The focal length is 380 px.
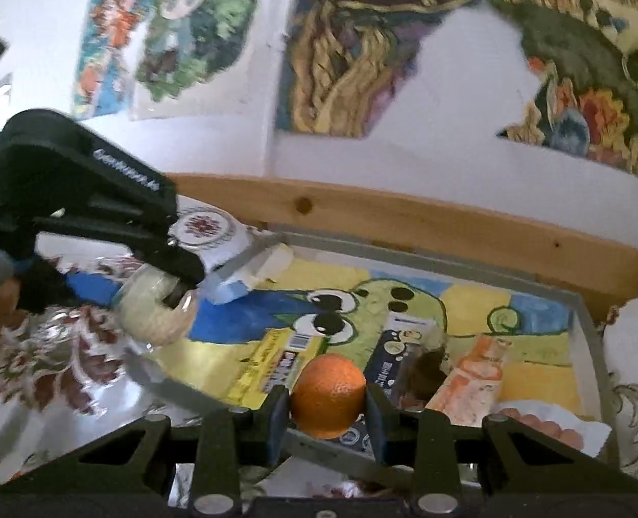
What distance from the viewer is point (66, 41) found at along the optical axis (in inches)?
26.66

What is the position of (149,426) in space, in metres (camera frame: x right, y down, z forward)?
(-0.041, 0.039, 0.078)

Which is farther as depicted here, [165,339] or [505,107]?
[505,107]

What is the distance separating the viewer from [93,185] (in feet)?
0.402

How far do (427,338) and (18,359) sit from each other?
14.10 inches

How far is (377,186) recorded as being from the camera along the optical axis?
47.3cm

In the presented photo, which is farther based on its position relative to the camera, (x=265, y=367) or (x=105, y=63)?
(x=105, y=63)

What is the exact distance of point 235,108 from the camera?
1.725 ft

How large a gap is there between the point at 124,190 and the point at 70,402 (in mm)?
221

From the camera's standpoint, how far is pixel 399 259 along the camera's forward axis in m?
0.406

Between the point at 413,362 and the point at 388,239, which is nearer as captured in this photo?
the point at 413,362

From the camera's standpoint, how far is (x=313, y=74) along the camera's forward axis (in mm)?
472

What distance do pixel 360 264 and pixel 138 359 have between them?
0.256 meters

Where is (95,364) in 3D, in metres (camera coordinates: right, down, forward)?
(-0.189, 0.083, 0.272)

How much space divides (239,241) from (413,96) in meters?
0.271

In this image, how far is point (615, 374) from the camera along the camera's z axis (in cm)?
22.5

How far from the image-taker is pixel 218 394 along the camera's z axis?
25.6 cm

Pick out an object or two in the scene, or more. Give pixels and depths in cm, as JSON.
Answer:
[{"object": "wooden rail", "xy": [425, 221], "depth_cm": 39.3}, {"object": "orange-white wrapped snack", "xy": [473, 377], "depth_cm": 21.6}, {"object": "yellow packet", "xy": [272, 367], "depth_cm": 27.2}, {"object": "dark packet", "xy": [394, 354], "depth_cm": 28.4}]
